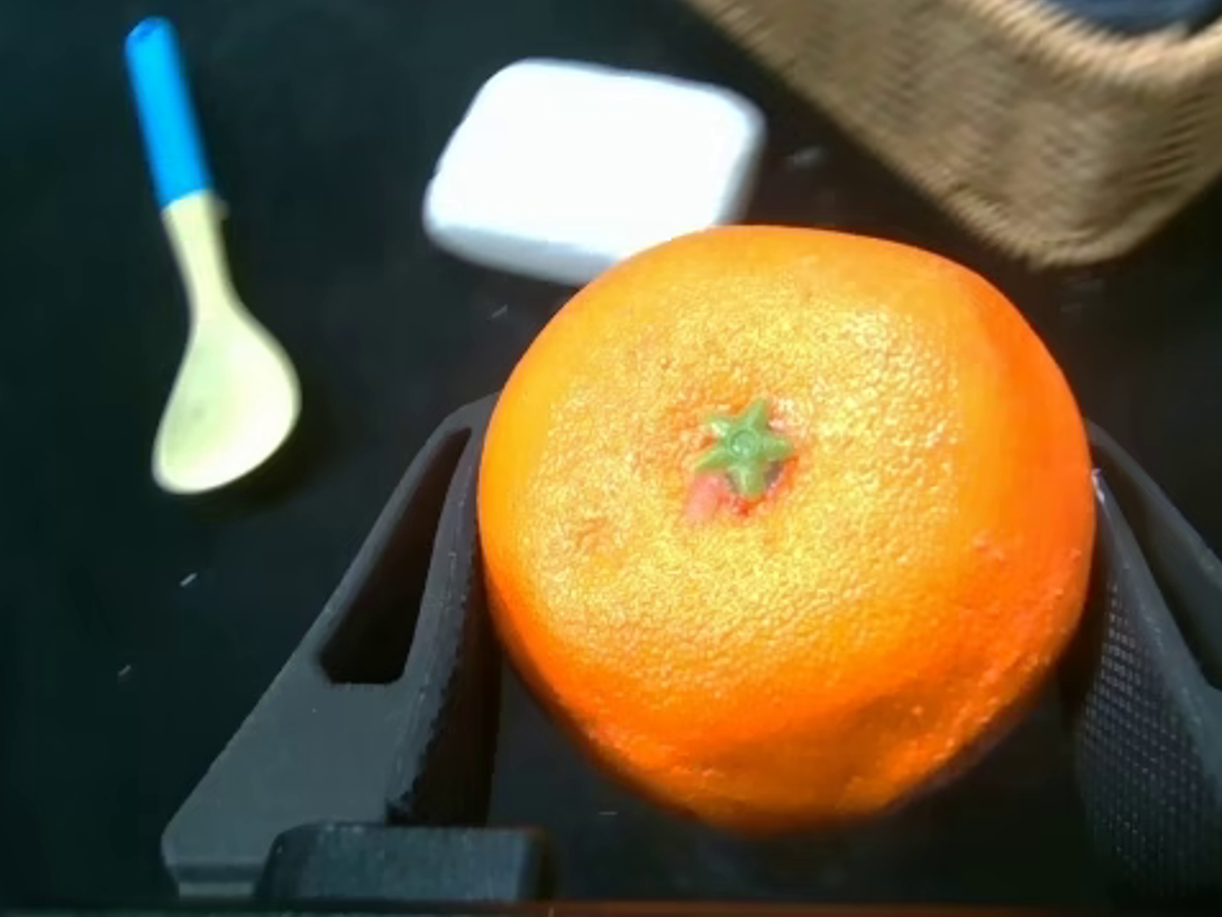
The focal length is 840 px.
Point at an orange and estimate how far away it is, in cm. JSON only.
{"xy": [790, 495], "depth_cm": 8.6}
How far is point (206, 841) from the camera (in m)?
0.07
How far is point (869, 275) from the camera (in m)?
0.10
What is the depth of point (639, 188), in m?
0.22
